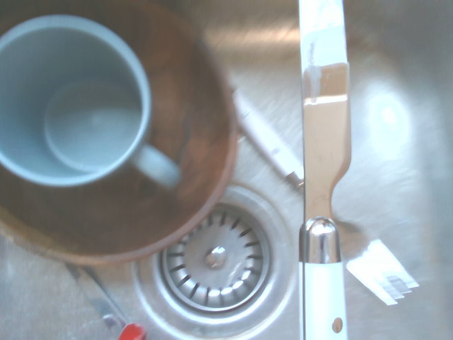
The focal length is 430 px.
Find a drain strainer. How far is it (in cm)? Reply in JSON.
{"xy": [216, 258], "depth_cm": 32.0}
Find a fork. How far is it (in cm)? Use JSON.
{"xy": [382, 272], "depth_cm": 31.9}
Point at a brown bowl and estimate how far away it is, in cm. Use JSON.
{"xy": [192, 106], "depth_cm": 31.6}
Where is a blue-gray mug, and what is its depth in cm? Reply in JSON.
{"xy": [93, 135], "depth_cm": 30.3}
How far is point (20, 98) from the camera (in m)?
0.270
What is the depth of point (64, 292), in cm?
30.9
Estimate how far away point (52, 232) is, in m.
0.275
